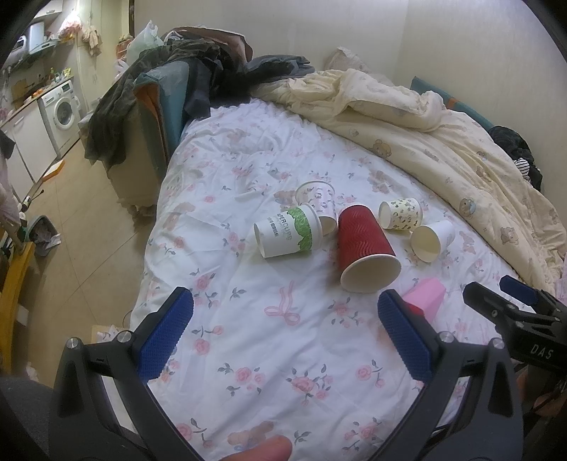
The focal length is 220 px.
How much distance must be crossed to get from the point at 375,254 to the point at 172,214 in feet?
1.007

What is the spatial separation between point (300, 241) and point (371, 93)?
0.512 meters

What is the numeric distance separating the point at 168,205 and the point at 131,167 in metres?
0.541

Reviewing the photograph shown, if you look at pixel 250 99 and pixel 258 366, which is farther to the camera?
pixel 250 99

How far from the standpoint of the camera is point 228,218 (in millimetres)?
335

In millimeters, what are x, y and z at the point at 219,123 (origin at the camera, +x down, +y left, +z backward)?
(-298, 185, -553)

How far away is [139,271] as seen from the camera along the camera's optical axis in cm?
78.0

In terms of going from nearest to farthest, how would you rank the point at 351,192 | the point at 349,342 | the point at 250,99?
the point at 349,342 → the point at 351,192 → the point at 250,99

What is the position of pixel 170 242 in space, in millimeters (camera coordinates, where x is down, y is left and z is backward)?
(21, 166, -288)

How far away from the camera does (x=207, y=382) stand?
0.185 m

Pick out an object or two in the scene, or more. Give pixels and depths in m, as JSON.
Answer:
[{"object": "pink cup", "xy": [427, 296], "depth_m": 0.240}]

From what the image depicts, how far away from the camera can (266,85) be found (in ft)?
2.540

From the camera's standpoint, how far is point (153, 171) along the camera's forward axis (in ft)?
2.380

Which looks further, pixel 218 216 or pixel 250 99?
pixel 250 99

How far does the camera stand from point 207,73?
2.112 ft

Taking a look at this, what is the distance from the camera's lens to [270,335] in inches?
9.52

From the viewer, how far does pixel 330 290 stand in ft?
0.973

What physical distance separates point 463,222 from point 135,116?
1.003 meters
